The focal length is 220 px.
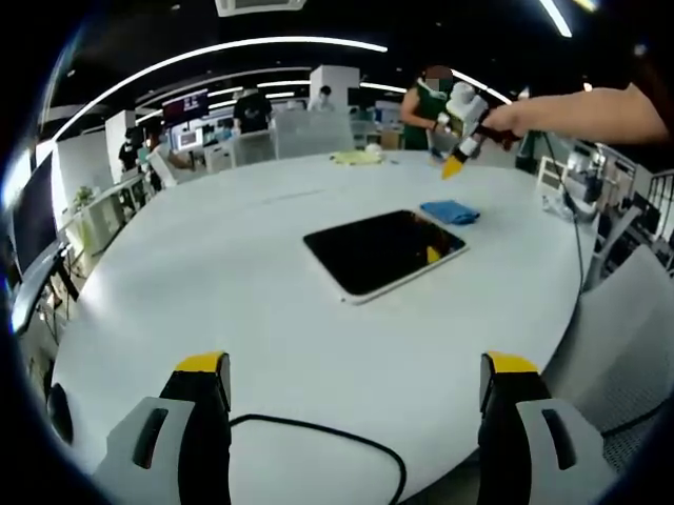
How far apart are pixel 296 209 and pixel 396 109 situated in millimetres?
5627

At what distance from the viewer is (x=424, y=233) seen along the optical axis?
0.369m

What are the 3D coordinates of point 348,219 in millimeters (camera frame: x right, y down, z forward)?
(0, -73, 423)

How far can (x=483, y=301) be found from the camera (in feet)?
0.791

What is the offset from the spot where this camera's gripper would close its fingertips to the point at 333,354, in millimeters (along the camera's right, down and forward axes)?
(-11, 39, 69)

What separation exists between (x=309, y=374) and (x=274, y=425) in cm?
5.8

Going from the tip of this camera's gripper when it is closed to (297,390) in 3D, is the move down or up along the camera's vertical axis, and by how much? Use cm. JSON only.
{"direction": "down", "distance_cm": 6.2}

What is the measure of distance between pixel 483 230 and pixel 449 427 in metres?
0.387

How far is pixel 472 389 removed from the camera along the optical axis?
0.152m

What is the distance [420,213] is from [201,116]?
9.759 feet

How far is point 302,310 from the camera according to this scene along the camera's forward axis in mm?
238

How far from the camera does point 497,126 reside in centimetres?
29.2

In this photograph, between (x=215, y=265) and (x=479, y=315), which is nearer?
(x=479, y=315)

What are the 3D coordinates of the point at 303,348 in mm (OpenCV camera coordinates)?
(-42, 87, 197)

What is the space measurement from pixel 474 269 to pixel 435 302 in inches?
4.09

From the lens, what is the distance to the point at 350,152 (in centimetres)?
107.0

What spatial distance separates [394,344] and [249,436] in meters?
0.157

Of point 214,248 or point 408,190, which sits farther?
point 408,190

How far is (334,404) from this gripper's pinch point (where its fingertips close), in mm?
74

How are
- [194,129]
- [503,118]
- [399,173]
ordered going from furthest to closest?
[194,129], [399,173], [503,118]

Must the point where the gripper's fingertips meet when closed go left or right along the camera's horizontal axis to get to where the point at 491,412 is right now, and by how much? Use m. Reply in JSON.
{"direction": "right", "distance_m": 0.058}

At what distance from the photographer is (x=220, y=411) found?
0.062 metres

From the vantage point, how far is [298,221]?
0.416m

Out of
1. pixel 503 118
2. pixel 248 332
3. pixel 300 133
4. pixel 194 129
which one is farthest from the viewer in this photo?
pixel 194 129

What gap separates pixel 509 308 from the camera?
0.744 feet

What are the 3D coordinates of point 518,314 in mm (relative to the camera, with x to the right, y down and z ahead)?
(218, 72, 218)
